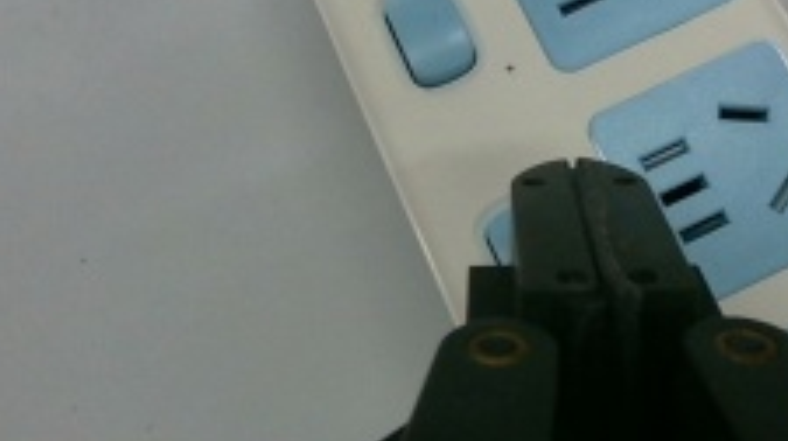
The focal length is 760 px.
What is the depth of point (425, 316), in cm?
14.5
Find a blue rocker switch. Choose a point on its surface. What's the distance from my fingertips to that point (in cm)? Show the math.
Where the fingertips would meet: at (576, 222), depth ≈ 11.4 cm
Blue rocker switch: at (422, 12), depth ≈ 12.6 cm
Ahead = object depth - fingertip depth = 12.6 - 11.4 = 1.2 cm
Right of the fingertips ≈ -2.4 cm
Down from the fingertips ≈ -3.4 cm
Straight-line distance = sqrt(ahead^2 + right^2 + down^2) = sqrt(1.2^2 + (-2.4)^2 + (-3.4)^2) = 4.3 cm
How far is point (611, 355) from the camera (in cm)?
7.6
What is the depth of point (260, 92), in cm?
15.8
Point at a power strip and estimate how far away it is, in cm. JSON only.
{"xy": [555, 15], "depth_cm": 12.5}
